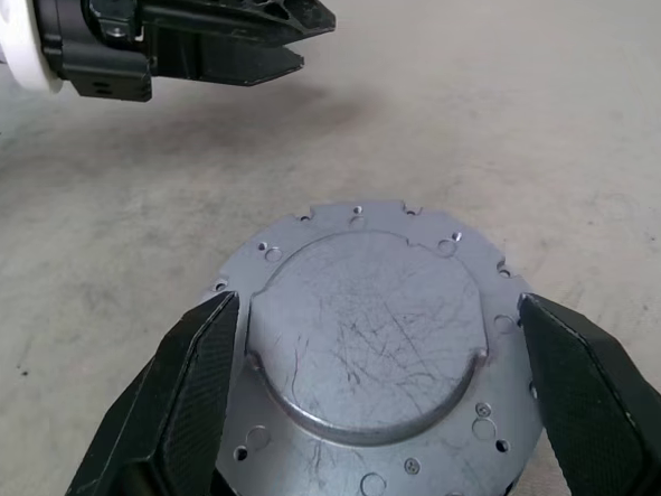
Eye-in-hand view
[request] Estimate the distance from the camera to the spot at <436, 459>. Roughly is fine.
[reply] The spot at <436, 459> lies at roughly 0.08m from the camera.
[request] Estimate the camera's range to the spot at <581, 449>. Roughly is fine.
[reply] From the lens, the spot at <581, 449> is about 0.07m away.
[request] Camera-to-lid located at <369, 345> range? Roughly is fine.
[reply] From the look of it, the lid located at <369, 345> is 0.09m from the camera.
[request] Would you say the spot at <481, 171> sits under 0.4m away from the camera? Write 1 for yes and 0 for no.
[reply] 1
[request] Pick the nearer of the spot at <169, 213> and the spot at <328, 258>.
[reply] Of the spot at <328, 258> and the spot at <169, 213>, the one nearer the lens is the spot at <328, 258>.
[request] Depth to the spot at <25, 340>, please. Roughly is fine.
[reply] The distance between the lens and the spot at <25, 340> is 0.14m.
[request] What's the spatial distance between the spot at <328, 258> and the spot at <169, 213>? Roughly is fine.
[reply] The distance of the spot at <328, 258> from the spot at <169, 213> is about 0.09m.
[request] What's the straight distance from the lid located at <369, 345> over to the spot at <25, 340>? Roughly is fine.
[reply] The spot at <25, 340> lies at a distance from the lid located at <369, 345> of about 0.11m.
